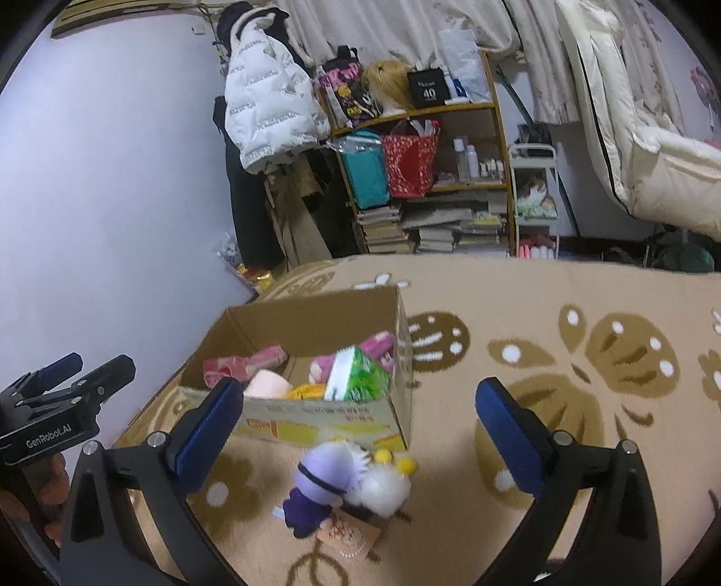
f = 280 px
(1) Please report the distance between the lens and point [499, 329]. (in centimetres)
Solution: 34.7
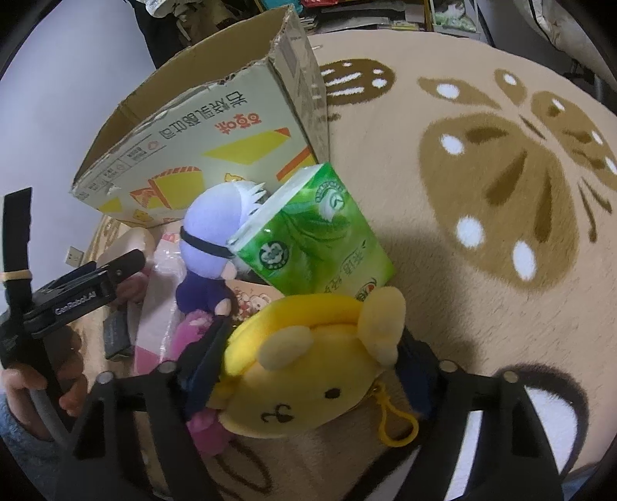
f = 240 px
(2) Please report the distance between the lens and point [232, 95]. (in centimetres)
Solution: 9.0
